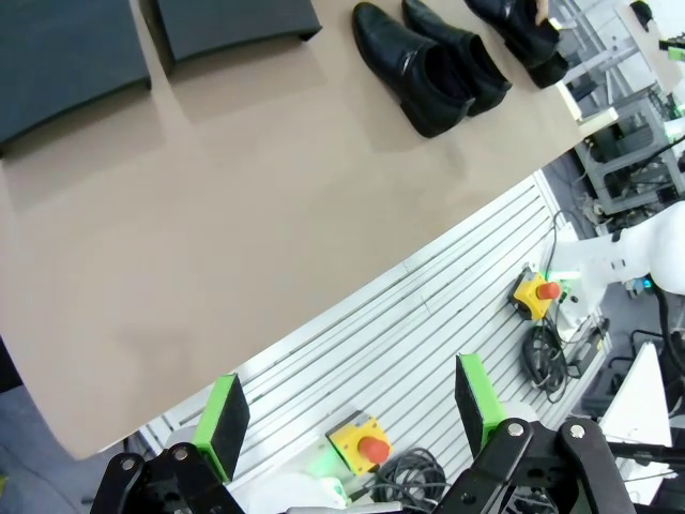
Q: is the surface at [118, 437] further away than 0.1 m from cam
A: Yes
